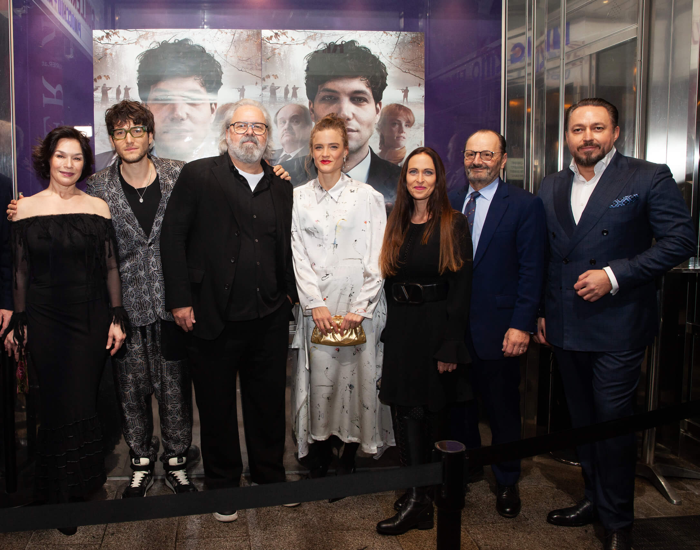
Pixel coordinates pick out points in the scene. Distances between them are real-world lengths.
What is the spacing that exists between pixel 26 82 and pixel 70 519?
8.97ft

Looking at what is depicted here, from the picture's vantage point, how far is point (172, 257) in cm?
259

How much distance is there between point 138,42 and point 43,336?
180cm

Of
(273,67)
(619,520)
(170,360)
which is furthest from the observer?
(273,67)

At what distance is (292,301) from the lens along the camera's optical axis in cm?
284

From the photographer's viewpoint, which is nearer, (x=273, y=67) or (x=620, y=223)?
(x=620, y=223)

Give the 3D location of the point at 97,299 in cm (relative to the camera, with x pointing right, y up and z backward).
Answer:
(-122, -12, -270)

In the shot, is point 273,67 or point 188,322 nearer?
point 188,322

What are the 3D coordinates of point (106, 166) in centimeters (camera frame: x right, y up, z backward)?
(-143, 63, -329)

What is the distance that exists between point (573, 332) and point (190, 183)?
1.92 m

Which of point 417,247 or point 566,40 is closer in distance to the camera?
point 417,247

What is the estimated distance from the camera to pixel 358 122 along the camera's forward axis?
3471 mm

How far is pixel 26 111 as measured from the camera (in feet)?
10.6

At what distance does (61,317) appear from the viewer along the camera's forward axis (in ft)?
8.65

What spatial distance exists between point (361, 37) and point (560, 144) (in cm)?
145

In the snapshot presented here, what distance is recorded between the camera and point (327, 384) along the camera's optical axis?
282 centimetres

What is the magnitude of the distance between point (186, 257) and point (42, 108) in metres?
1.46

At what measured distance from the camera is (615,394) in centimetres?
248

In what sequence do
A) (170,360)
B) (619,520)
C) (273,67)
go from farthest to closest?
(273,67) → (170,360) → (619,520)

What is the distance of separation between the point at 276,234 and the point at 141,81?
54.5 inches

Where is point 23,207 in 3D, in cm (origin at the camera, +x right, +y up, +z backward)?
(-153, 32, -263)

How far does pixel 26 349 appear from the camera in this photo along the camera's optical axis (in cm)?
272

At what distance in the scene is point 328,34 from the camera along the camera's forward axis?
345 centimetres
